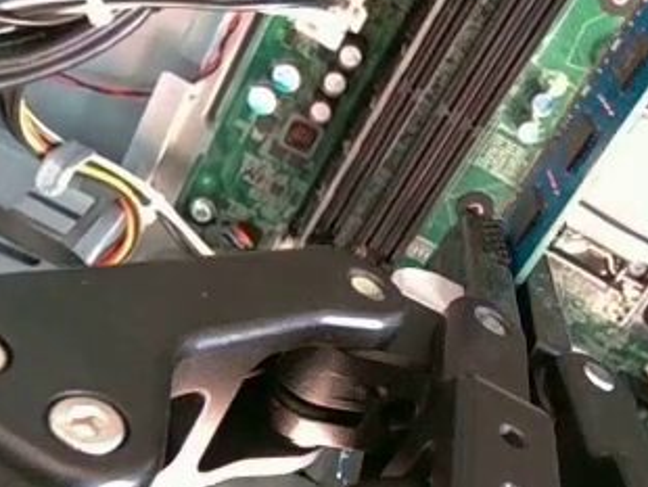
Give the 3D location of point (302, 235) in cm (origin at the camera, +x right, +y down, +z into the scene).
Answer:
(-0.6, -0.2, 25.1)

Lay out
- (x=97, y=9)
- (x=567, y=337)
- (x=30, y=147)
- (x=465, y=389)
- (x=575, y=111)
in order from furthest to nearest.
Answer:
(x=30, y=147)
(x=97, y=9)
(x=575, y=111)
(x=567, y=337)
(x=465, y=389)

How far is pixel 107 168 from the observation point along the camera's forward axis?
251 millimetres

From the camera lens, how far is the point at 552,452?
94mm

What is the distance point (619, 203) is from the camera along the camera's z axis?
24.5 centimetres

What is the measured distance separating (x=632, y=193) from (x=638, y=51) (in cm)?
10.1

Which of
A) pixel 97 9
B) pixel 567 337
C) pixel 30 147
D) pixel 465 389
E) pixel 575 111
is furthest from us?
pixel 30 147

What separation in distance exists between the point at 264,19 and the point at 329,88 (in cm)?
2.6

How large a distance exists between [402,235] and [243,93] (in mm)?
63

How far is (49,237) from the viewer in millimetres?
210

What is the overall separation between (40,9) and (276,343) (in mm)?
118

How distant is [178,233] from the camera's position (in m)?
0.26

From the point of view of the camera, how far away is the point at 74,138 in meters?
0.28

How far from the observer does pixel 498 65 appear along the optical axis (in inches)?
9.29

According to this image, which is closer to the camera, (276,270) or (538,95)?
(276,270)

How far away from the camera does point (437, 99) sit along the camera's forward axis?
0.24 meters

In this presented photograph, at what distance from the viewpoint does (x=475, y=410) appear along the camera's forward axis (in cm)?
9.6

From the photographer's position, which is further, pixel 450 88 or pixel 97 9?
pixel 450 88

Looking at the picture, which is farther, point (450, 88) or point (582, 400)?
point (450, 88)

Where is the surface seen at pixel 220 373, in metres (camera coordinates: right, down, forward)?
(-0.012, 0.015, 0.097)

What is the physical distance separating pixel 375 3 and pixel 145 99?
8.0cm

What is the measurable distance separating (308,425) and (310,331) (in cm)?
1.5

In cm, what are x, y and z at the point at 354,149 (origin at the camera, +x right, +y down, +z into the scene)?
(0.9, -2.6, 23.6)
